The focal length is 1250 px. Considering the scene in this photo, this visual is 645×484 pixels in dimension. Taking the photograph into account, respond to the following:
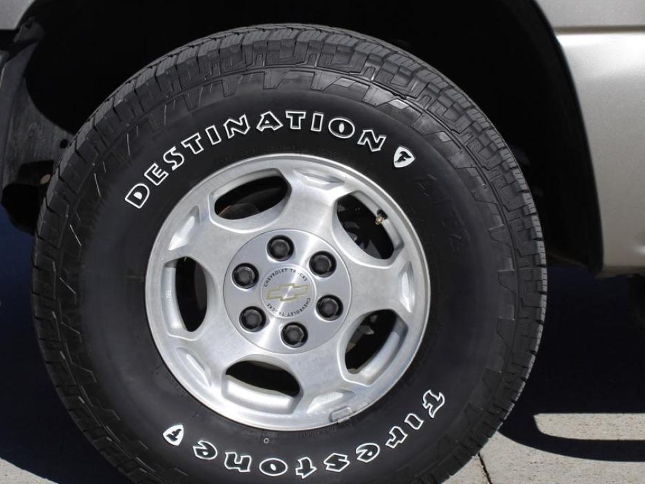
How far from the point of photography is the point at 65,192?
246cm

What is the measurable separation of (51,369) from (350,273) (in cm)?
64

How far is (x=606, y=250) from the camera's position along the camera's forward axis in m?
2.50

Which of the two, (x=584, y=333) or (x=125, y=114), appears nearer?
(x=125, y=114)

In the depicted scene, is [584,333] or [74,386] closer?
[74,386]

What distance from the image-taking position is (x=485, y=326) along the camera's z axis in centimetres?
249

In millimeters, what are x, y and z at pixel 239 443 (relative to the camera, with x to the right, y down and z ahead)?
(-168, 408, 2541)

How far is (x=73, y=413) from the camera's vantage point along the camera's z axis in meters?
2.56

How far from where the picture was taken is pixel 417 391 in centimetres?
253

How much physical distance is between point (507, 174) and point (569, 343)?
4.40 ft

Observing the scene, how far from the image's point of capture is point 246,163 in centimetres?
245

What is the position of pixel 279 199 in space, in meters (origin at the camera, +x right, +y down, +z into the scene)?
(-0.09, -0.09, 2.69)

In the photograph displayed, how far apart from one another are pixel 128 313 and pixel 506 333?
75cm

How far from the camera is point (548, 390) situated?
336 centimetres

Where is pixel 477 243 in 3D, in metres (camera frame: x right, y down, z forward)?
(0.30, 0.00, 2.45)

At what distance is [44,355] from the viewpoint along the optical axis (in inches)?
100

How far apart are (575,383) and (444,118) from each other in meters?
1.24

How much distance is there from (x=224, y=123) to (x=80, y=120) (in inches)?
31.0

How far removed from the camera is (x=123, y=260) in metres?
2.47

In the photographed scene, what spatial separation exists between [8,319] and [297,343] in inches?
63.3
